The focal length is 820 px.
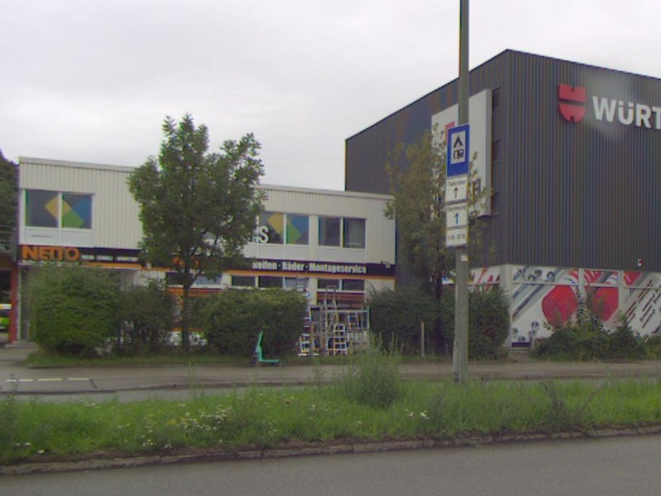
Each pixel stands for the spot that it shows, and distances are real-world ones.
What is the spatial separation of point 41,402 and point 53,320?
17.4m

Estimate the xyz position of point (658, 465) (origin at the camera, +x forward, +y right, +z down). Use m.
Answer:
(7.08, 3.00, 1.91)

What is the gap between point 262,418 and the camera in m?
8.06

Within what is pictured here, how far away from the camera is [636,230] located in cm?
3673

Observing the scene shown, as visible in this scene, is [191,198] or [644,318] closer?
[191,198]

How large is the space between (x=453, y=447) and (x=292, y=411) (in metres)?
1.70

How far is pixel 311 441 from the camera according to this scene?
26.6 ft

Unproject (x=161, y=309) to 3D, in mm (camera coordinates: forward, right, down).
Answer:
(25756, -5103, 1858)

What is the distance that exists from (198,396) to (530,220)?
27824 millimetres

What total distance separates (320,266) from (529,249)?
1250 centimetres

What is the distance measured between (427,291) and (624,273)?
1231 centimetres

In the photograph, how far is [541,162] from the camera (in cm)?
3500

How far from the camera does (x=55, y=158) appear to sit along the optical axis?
1483 inches

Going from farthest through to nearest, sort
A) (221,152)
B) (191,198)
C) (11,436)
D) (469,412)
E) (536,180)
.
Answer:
(536,180), (221,152), (191,198), (469,412), (11,436)

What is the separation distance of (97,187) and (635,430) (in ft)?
106

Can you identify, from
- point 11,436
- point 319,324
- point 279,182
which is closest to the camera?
point 11,436

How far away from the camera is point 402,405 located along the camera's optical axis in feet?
28.4

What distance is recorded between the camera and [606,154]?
36217 mm

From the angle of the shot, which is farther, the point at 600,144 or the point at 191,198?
the point at 600,144

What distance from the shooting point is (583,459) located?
24.0 feet

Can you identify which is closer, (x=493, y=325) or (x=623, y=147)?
(x=493, y=325)

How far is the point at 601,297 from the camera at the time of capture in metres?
35.8

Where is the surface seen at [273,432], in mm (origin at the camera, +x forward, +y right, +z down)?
(8019, -551, 1740)
